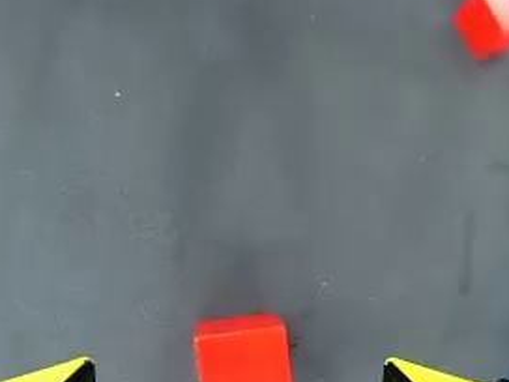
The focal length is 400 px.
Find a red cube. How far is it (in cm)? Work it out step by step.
Location: (244, 366)
Edge pixels: (198, 370), (291, 359)
Apparent span = √((291 − 198)² + (370 − 359)²) = 94 px
Real span ≈ 3.1 cm
Depth = focal length × real span ÷ apparent span = 400 × 3.1 ÷ 94 = 13.2 cm
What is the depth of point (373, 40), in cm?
17.5
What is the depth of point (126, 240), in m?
0.153
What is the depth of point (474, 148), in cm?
17.5
